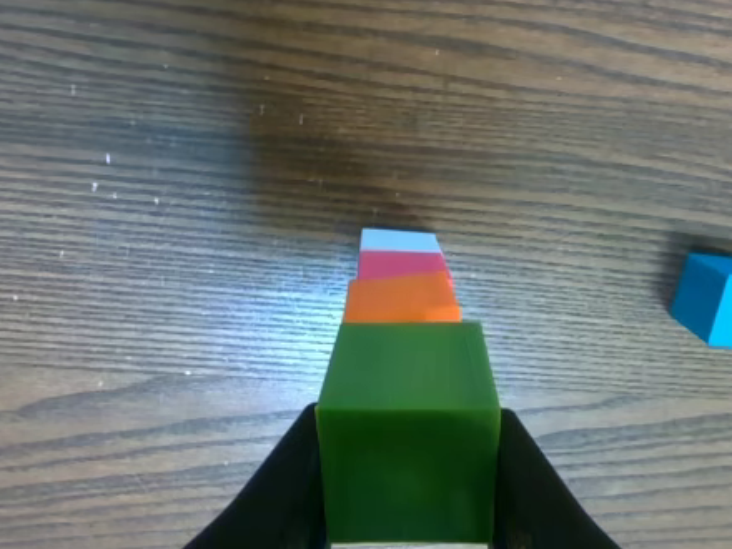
What distance separates the spot at pixel 634,303 from the camera? (in cm) Digits only.

19.9

For the spot at pixel 2,130 and the spot at pixel 674,455, which is farther from the camera?

spot at pixel 674,455

Depth to the spot at pixel 626,278, please. (in cm) Digits only.

19.6

Can you tell if the spot at pixel 396,247 is closer to the camera than the spot at pixel 10,257? Reply YES or NO.

YES.

